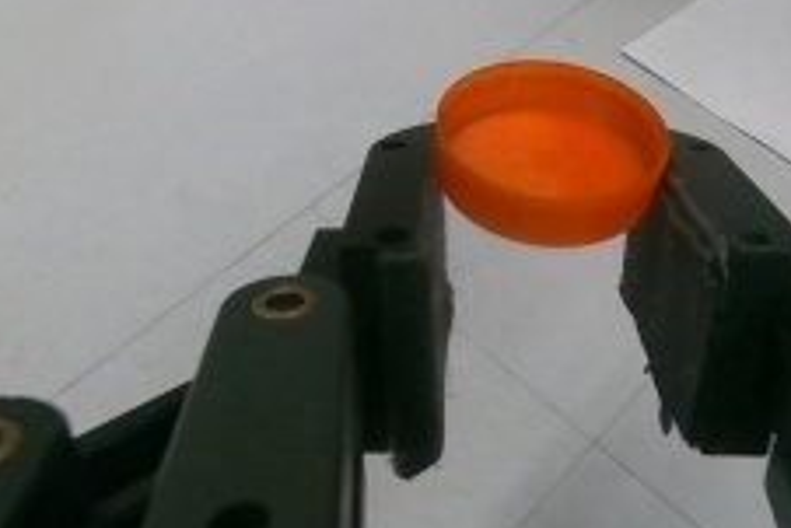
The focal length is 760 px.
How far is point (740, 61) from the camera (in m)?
0.21
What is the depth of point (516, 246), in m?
0.18
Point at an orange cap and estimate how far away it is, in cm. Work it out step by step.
Position in the image: (551, 138)
Edges: (439, 152), (670, 152)
Size in pixels = 670 - 439 = 231 px
Actual size ≈ 3.2 cm
Distance from the camera = focal length * actual size / size in pixels = 760 * 3.2 / 231 = 10.5 cm
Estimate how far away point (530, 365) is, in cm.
16.1
